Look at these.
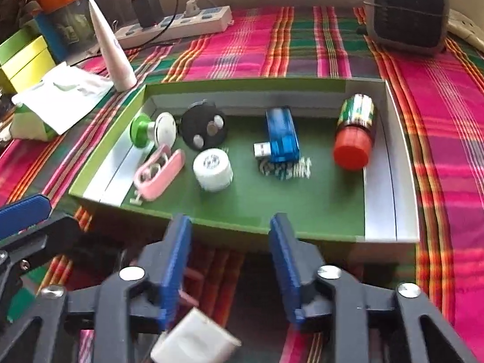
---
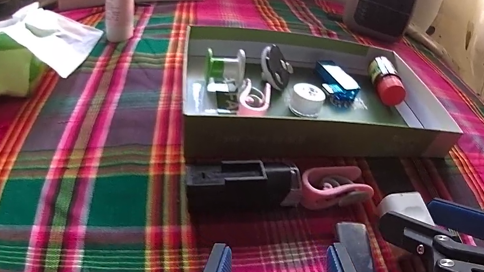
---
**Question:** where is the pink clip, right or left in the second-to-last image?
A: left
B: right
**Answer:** A

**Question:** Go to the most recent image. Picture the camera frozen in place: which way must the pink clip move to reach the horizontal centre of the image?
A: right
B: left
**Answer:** B

